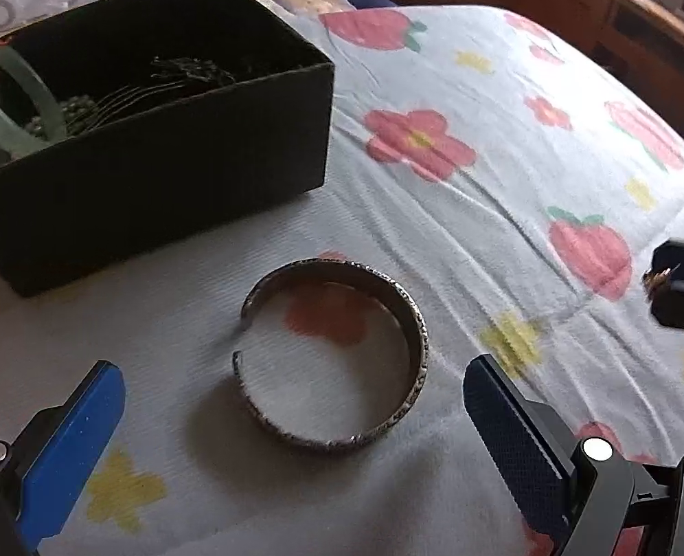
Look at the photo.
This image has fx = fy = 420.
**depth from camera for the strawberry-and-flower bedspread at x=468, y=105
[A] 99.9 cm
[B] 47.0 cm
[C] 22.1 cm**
C

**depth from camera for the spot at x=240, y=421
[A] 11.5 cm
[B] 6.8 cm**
A

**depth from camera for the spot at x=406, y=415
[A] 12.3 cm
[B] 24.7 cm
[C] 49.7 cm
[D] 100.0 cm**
A

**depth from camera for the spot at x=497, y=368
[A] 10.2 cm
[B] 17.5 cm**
A

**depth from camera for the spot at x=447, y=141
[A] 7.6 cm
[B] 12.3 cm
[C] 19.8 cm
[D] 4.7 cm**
C

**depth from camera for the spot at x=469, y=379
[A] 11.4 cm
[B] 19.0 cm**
A

